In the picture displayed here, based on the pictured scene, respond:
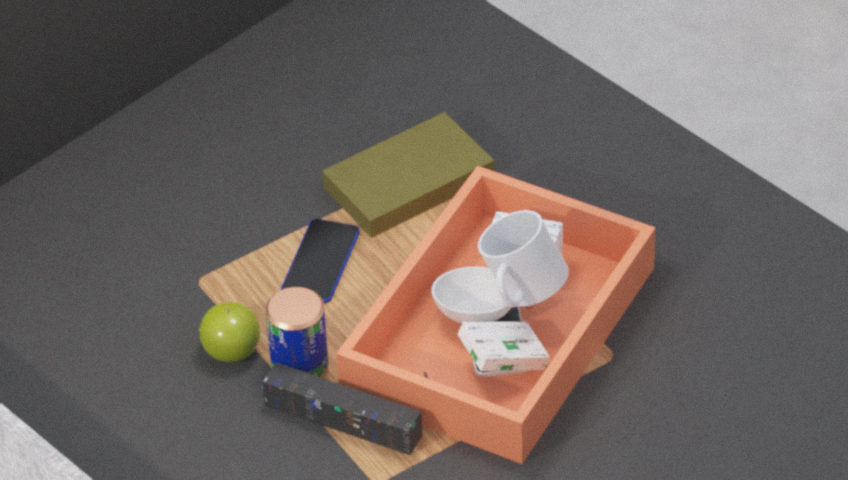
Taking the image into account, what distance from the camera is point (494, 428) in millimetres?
3780

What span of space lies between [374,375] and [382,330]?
0.102m

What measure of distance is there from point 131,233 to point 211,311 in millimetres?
253

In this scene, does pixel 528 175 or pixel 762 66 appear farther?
pixel 762 66

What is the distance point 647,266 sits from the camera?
13.136ft

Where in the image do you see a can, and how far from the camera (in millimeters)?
(297, 330), 3829 millimeters

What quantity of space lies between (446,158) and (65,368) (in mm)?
599

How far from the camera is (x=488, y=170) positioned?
4065mm

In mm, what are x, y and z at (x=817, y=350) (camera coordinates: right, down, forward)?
(502, 141, 3919)

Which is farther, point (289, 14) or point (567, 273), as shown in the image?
point (289, 14)

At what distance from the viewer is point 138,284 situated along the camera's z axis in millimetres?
4041

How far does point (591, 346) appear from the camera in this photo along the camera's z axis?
3899 millimetres

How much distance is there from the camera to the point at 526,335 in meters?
3.902

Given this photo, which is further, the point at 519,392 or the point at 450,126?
the point at 450,126

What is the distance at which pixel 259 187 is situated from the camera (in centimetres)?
416.5

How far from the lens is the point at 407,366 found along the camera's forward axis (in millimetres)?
3918

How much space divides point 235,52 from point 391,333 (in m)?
0.610

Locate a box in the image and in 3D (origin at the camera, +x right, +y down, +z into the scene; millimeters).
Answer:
(405, 174), at (-25, -88, 4125)

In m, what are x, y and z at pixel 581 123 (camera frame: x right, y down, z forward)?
(0.217, -0.161, 4.235)
